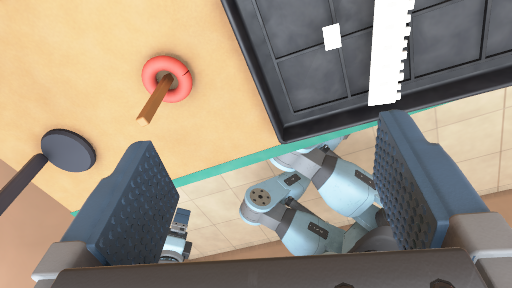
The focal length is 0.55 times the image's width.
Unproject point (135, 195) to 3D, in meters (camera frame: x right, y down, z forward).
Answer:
(-0.046, 0.020, 0.110)

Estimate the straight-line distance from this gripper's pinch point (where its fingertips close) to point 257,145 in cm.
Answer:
51.5

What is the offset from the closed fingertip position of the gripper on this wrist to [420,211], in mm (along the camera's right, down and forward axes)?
(41, 12, -51)

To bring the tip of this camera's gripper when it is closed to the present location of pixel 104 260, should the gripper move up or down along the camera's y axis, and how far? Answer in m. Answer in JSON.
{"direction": "down", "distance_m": 0.030}

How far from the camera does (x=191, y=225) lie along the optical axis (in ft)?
6.937

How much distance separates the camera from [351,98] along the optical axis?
541 millimetres

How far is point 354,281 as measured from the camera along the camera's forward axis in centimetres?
5.8

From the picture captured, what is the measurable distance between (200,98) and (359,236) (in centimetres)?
75.4

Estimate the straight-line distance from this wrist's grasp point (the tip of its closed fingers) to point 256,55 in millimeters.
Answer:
407

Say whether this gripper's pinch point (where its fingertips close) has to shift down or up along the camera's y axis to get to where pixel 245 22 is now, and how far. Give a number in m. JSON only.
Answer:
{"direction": "up", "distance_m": 0.205}

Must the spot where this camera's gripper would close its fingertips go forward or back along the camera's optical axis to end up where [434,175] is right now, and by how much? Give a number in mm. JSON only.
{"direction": "back", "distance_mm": 49}

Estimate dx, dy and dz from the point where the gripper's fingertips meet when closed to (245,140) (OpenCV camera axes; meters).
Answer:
(-0.027, -0.015, 0.508)

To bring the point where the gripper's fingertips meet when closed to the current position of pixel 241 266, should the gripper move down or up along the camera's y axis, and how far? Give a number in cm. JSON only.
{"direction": "down", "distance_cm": 2.0}

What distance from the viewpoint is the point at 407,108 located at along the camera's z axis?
511mm

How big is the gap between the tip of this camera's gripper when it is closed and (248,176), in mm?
1647

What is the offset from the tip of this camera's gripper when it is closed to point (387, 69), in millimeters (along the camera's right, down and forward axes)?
(205, -125, 328)

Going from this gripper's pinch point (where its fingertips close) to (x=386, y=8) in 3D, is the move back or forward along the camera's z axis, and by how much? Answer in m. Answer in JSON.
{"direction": "forward", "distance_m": 0.272}

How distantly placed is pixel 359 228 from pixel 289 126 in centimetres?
62.7

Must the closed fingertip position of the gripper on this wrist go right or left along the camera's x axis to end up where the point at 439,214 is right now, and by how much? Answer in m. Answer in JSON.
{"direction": "right", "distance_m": 0.043}

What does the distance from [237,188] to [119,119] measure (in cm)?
128.0
